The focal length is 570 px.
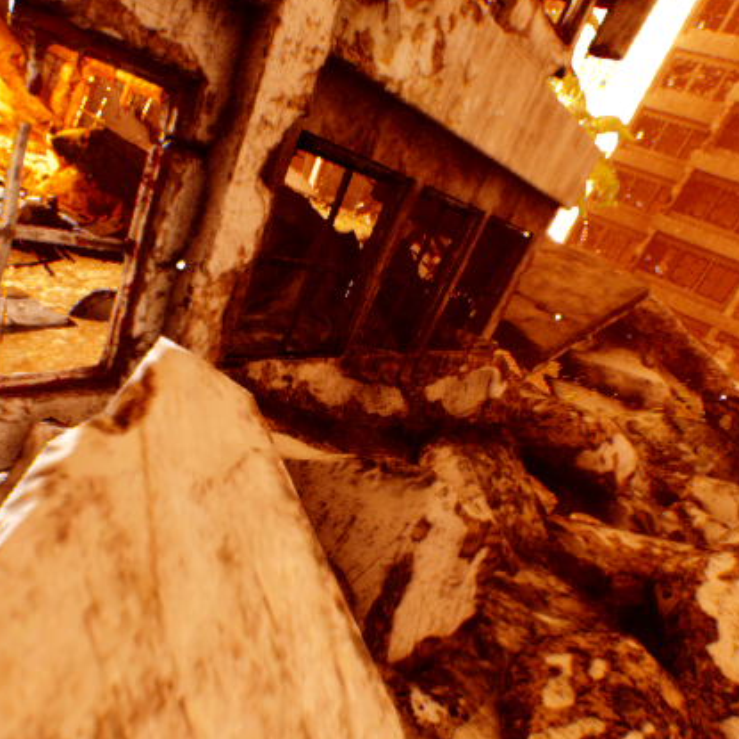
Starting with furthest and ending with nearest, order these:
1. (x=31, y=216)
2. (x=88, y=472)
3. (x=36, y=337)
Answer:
(x=31, y=216), (x=36, y=337), (x=88, y=472)

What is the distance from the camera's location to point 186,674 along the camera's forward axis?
1.59 m

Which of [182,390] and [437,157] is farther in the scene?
[437,157]

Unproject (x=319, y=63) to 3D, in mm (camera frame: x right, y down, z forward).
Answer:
(-259, -1473, 2891)

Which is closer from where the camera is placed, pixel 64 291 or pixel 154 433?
pixel 154 433

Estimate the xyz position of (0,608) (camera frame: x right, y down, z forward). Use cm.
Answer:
(-96, 62, 135)

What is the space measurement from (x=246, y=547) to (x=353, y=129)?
2.69 meters

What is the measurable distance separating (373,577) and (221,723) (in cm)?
131

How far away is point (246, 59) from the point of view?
2701 mm

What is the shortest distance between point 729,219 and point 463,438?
1743 inches

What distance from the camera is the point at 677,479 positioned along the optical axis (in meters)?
6.83

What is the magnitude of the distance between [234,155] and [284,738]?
246cm

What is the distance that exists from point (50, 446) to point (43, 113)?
12454mm

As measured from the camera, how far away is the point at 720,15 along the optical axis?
36.5 meters

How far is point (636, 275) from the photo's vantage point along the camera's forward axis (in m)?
31.0

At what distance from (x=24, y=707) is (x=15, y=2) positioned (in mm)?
2282

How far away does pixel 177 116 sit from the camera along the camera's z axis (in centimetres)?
267

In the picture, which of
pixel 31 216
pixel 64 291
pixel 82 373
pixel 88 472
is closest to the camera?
pixel 88 472

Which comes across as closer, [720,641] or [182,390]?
[182,390]

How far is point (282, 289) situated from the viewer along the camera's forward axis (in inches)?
230

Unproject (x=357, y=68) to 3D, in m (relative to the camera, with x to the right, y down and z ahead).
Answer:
(-0.09, -1.60, 3.21)

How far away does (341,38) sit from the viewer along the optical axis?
9.91 ft

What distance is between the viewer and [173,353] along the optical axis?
6.94 ft
